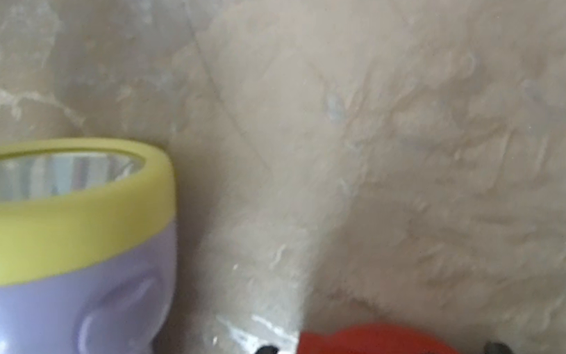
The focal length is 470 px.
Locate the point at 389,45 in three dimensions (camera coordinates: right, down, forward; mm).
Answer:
(22, -25, 90)

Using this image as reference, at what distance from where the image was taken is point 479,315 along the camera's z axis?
9.4cm

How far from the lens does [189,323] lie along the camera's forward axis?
0.405ft

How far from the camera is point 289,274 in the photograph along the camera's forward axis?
4.33 inches

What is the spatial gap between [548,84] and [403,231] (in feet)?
0.132

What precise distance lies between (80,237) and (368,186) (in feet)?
0.168

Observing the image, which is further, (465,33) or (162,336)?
(162,336)

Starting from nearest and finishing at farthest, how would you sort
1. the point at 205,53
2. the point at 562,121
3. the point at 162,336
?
1. the point at 562,121
2. the point at 205,53
3. the point at 162,336

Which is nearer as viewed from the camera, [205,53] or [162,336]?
[205,53]

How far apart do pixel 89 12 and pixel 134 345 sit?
0.069 metres

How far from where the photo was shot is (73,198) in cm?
8.3

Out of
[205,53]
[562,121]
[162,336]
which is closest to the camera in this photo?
[562,121]

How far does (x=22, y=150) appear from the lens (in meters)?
0.113

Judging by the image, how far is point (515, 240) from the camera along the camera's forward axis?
8.8cm

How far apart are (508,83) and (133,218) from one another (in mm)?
72

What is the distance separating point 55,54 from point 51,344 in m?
0.066

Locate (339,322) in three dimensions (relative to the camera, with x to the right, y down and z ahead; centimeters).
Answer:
(1.4, 2.9, 10.7)

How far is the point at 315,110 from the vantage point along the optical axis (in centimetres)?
9.9

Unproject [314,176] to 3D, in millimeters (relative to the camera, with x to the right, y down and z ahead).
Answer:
(8, 0, 103)

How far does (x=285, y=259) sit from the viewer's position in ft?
0.359

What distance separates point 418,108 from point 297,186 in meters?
0.031

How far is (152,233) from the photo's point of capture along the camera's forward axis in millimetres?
94

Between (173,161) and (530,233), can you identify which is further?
(173,161)
